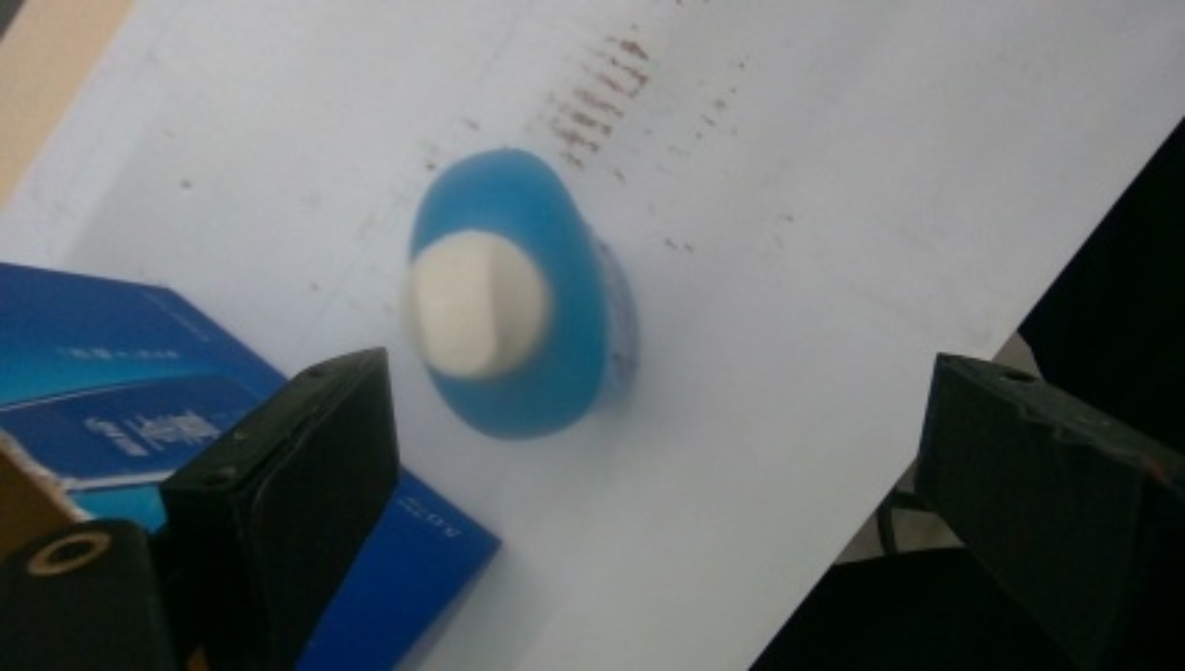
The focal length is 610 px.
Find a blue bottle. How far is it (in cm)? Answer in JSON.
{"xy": [518, 297], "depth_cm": 12.9}
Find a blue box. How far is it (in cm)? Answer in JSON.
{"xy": [127, 384], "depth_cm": 23.9}
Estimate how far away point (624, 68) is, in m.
0.317
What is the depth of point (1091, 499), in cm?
6.5
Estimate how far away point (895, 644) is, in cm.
38.3
